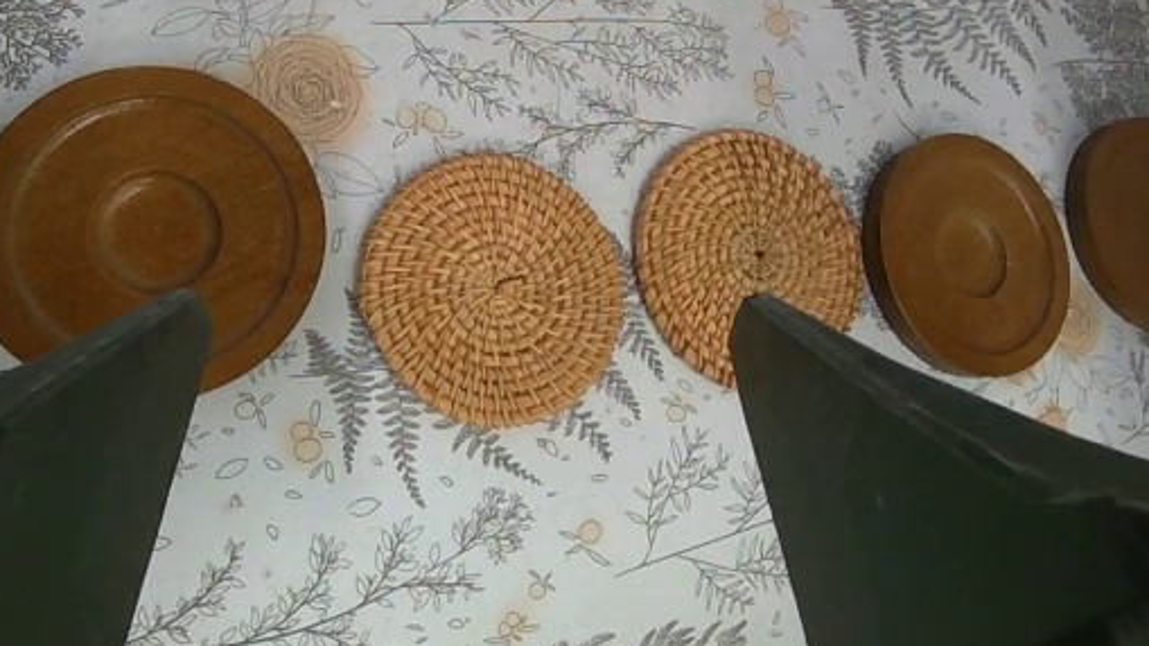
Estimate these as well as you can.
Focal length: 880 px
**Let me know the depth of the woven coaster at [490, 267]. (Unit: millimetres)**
317 millimetres.

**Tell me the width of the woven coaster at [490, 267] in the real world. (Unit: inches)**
3.7 inches.

